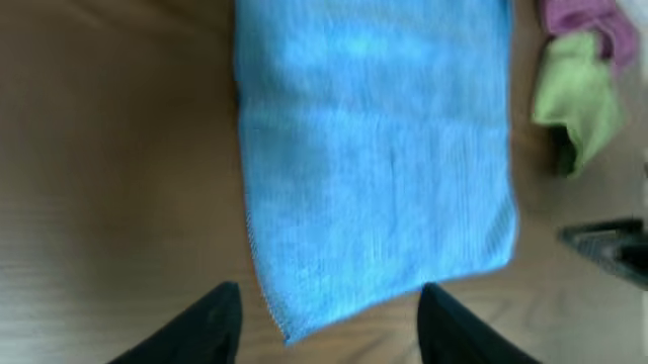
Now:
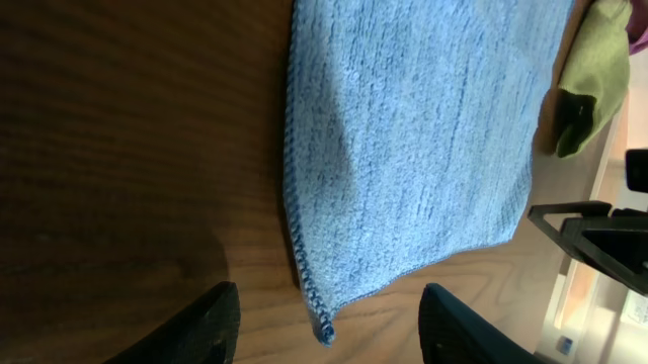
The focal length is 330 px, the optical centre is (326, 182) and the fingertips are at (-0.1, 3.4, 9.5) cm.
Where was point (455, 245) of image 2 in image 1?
[429, 276]
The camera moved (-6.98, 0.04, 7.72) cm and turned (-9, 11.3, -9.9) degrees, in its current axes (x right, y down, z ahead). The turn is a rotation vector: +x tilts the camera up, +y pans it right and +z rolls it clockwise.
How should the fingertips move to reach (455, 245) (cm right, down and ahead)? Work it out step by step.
Same point in image 1: (429, 276)
Lens distortion: small
With the camera's turn undone = (429, 276) rotated by (9, -11.3, 9.9) degrees = (347, 229)
Disparity in x = 347 - 455 = -108 px
Pixels from centre = 347 - 326 = 21 px
Depth = (focal length × move right - pixels from centre × move ahead) / disparity = (330 × (-6.98) - 21 × 7.72) / (-108) = (-2303.4 - 162.12) / (-108) = -2465.52 / (-108) = 22.8 cm
Right of the camera = (x - centre x) × depth / focal length = (455 - 326) × 22.8 / 330 = 8.9 cm
Down from the camera = (y - centre y) × depth / focal length = (245 - 182) × 22.8 / 330 = 4.4 cm
Offset = (right, down, depth) - fingertips = (8.9, 4.4, 22.8) - (-0.1, 3.4, 9.5) = (9.0, 1.0, 13.3) cm
Between the fingers? no
